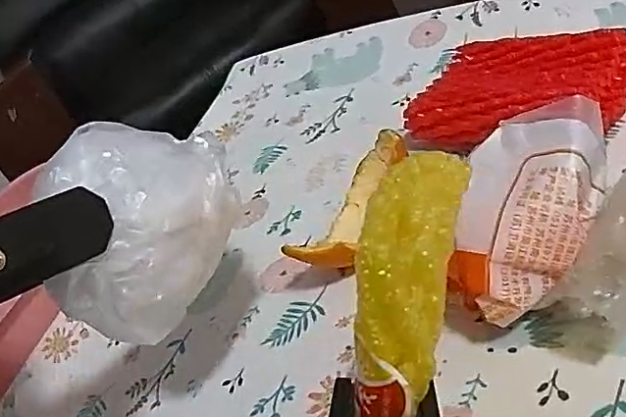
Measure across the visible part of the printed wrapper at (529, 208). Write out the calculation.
Actual size ≈ 6.5 cm
Endpoints: (506, 325), (551, 103)
Size in the image = √((551 − 506)² + (325 − 103)²) = 227 px
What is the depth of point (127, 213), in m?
0.15
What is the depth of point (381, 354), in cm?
10.6
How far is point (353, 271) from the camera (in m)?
0.23
